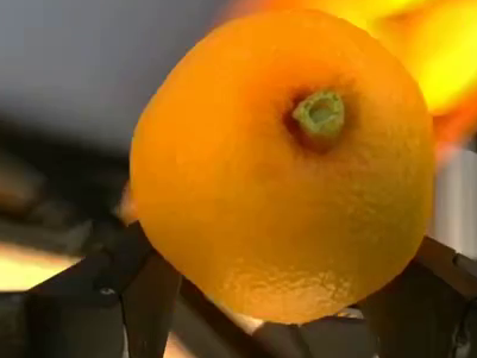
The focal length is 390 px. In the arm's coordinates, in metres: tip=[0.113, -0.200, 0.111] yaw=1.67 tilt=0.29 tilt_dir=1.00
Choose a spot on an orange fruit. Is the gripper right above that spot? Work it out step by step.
Orange fruit: at (281, 156)
Where the gripper would land: (185, 76)
Offset right in the picture ≈ -0.009 m, ignoring height (the point only appears right of the landing spot because of the viewpoint)
Offset up in the picture ≈ 0.043 m, ignoring height (the point only appears below the landing spot because of the viewpoint)
Picture right, in the arm's axes = (cos(yaw), sin(yaw)) = (cos(1.67), sin(1.67)) = (-0.099, 0.995)
Picture up, in the arm's axes = (-sin(yaw), cos(yaw)) = (-0.995, -0.099)
Move = offset right × picture right + offset up × picture up = -0.009 × (-0.099, 0.995) + 0.043 × (-0.995, -0.099) = (-0.042, -0.013) m
New position = tip + move = (0.113, -0.200) + (-0.042, -0.013) = (0.071, -0.213) m
Distance to move = √((-0.042)² + (-0.013)²) = 0.044 m
Lined up (within 0.02 m)? 0.044 ≥ 0.02, so no
